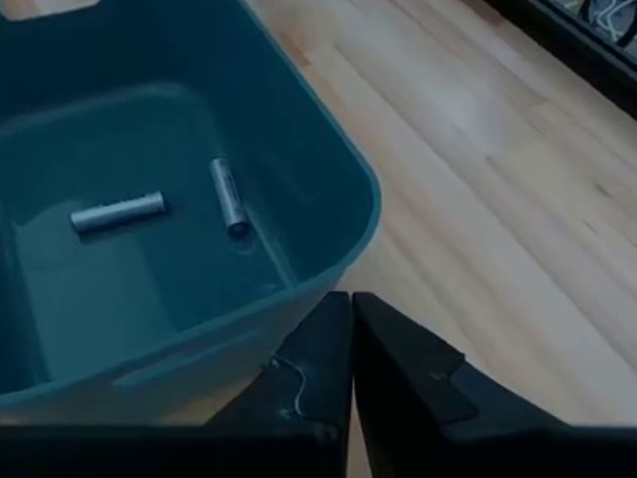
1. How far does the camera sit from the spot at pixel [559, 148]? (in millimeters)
About 305mm.
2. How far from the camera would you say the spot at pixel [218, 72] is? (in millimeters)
About 263mm from the camera.
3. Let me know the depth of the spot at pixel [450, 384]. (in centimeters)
Somewhere near 6.8cm.
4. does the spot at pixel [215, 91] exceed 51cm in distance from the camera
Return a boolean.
false
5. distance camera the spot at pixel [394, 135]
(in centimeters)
Roughly 29.8cm.
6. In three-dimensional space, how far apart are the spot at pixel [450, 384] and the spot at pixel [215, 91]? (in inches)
Just about 9.4in.
